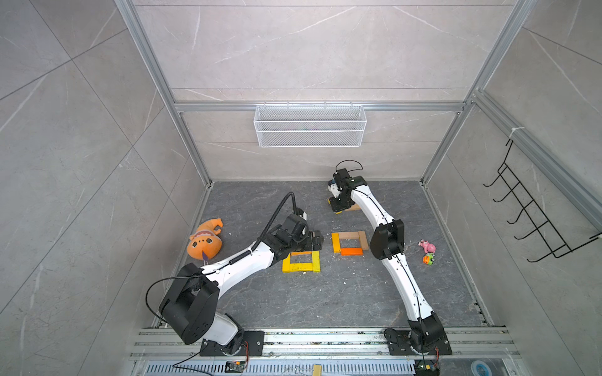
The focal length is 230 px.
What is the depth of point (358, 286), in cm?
87.6
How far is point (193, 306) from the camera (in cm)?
42.9
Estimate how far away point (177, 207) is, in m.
0.99
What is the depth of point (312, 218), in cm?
108.1
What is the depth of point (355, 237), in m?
1.00
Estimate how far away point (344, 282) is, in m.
0.89
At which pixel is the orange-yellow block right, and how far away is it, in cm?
(336, 243), 98.4 cm
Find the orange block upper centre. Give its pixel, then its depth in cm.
(350, 251), 96.6 cm
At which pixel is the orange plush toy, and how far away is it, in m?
(205, 245), 0.884 m
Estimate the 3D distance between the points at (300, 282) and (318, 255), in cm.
13.1
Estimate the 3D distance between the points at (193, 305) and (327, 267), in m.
0.58
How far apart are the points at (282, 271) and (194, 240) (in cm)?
36.9
